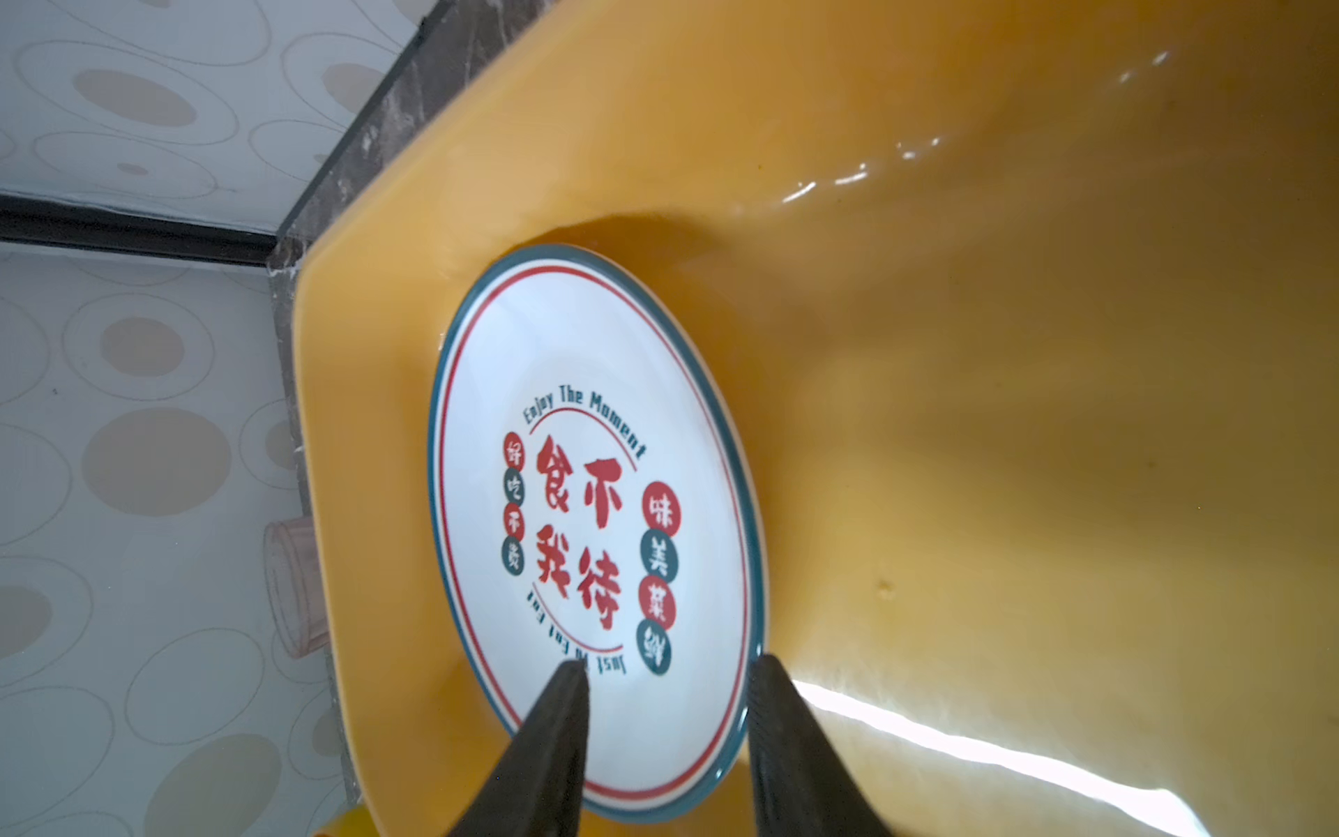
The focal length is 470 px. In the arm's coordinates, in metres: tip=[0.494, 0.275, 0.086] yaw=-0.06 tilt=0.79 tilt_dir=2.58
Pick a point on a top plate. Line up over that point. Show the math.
Top plate: at (593, 489)
Going straight down, the gripper lands at: (756, 609)
Gap right in the picture: about -0.083 m
Gap up in the picture: about 0.011 m
Picture right, in the arm's axes = (cos(yaw), sin(yaw)) = (cos(-0.06), sin(-0.06)) = (0.998, -0.060)
Picture up, in the arm's axes = (-sin(yaw), cos(yaw)) = (0.060, 0.998)
Move = gap right * picture right + gap up * picture up = -0.083 * (0.998, -0.060) + 0.011 * (0.060, 0.998) = (-0.082, 0.016) m
New position = tip + move = (0.494, 0.275) + (-0.082, 0.016) = (0.412, 0.291) m
Distance to move = sqrt((-0.082)^2 + 0.016^2) = 0.084 m
Lined up before moving (within 0.02 m)? 0.084 >= 0.02, so no
